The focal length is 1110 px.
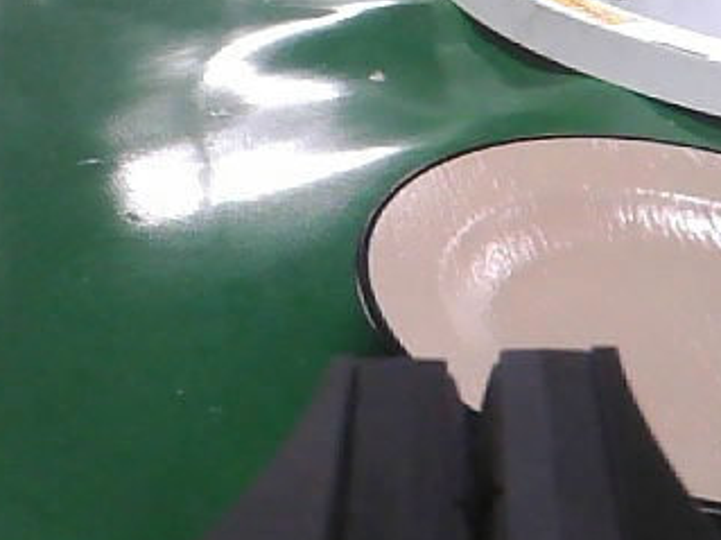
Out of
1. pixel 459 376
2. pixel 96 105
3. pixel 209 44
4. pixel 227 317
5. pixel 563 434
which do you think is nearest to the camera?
pixel 563 434

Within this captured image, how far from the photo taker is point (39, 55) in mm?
602

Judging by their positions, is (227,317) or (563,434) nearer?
(563,434)

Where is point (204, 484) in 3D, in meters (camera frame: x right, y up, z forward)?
(-0.044, -0.060, 0.331)

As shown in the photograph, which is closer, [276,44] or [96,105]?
[96,105]

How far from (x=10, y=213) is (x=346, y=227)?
13.2 cm

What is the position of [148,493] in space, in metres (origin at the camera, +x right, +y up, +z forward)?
(-0.058, -0.061, 0.328)

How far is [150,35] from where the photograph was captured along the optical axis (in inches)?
25.30

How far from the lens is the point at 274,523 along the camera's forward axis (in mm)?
93

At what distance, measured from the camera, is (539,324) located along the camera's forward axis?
0.375 metres

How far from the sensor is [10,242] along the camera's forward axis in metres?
0.439

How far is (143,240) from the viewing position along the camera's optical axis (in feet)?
1.458

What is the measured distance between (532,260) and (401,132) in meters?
0.170

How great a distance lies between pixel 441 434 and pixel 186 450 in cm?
24.8

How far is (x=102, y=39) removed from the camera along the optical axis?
631 mm

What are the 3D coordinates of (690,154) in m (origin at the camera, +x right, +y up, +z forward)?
(0.133, 0.046, 0.442)

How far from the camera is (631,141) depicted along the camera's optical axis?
0.446 meters

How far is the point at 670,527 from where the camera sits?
90 millimetres

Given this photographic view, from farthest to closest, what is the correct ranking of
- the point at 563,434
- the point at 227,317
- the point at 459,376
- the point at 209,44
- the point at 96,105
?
the point at 209,44 > the point at 96,105 > the point at 227,317 > the point at 459,376 > the point at 563,434

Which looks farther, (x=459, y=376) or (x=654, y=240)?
(x=654, y=240)

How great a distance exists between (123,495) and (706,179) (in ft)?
0.818

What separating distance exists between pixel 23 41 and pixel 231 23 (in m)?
0.118

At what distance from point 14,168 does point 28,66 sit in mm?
117
